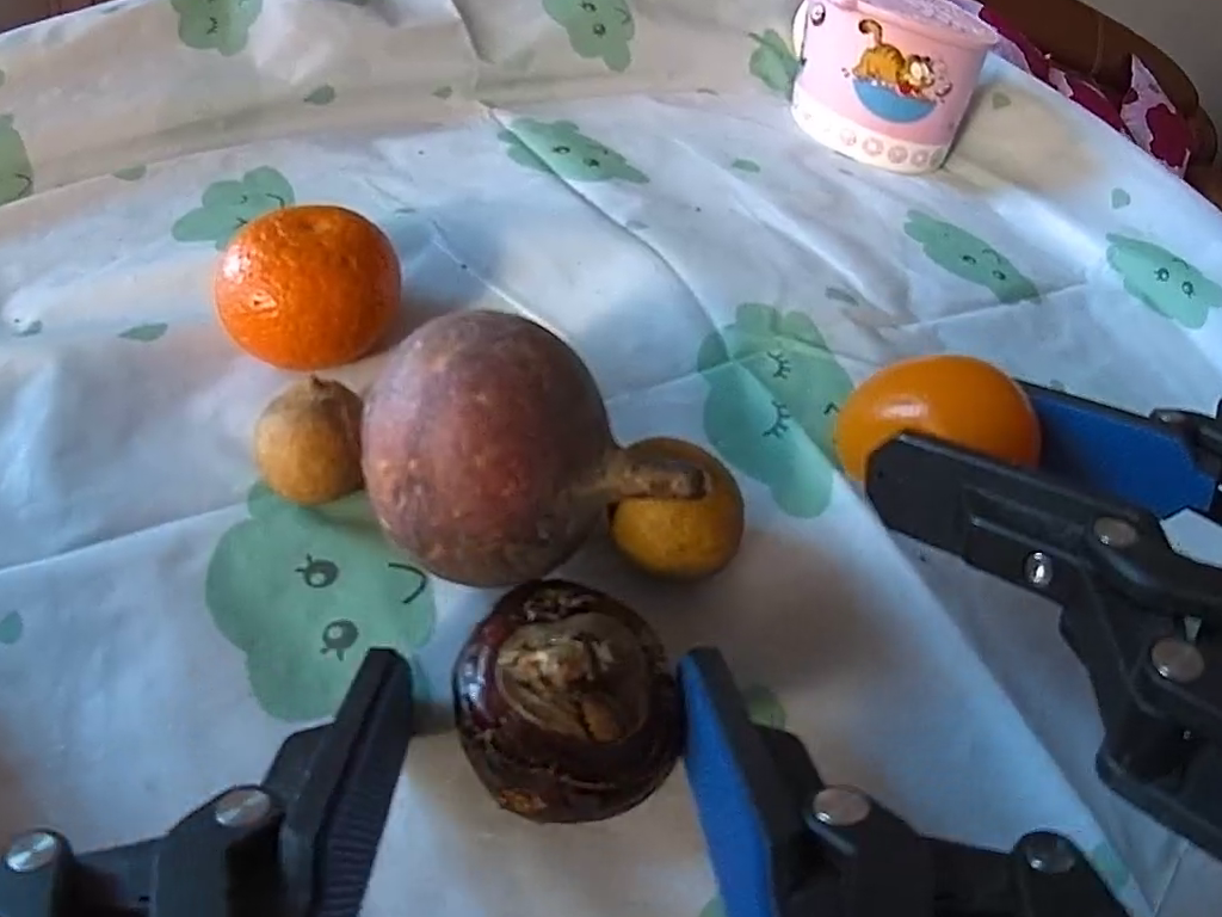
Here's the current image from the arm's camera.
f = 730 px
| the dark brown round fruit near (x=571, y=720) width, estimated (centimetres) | 3 |
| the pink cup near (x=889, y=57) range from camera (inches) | 10 |
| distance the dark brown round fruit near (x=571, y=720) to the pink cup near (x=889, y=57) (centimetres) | 31 |
